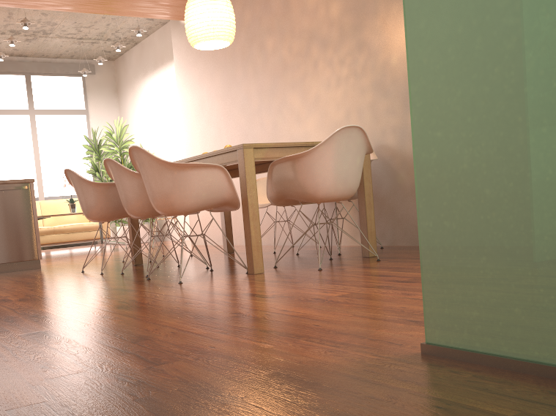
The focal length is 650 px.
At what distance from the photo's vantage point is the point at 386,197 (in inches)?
215

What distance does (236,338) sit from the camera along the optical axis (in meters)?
2.05

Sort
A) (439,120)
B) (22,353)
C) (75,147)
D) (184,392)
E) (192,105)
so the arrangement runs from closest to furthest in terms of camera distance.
(184,392) → (439,120) → (22,353) → (192,105) → (75,147)

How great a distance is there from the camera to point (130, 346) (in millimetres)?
2043

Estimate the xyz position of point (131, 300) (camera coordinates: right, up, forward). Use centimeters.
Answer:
(-75, -47, 323)

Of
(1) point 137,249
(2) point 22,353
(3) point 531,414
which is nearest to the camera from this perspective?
(3) point 531,414

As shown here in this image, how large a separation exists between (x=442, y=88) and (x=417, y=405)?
0.75 m

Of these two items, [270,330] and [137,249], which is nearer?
[270,330]

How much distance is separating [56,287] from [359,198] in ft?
7.09

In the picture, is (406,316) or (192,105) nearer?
(406,316)

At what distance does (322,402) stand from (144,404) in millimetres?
393

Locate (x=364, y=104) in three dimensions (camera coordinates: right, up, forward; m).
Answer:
(0.73, 0.87, 5.63)

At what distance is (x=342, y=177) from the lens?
13.3 feet

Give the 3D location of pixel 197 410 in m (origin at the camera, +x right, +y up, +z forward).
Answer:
(-0.17, -0.42, 1.31)

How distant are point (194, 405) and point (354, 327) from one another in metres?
0.84

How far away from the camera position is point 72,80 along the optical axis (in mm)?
11746

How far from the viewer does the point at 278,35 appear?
6.58 metres

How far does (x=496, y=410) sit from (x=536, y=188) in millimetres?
473

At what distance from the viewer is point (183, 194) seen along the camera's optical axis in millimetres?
3922

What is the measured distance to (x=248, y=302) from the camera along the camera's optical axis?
9.27 ft

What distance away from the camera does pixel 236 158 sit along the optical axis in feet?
13.5

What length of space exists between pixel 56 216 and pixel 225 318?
6.48 meters

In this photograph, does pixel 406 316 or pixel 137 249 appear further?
pixel 137 249
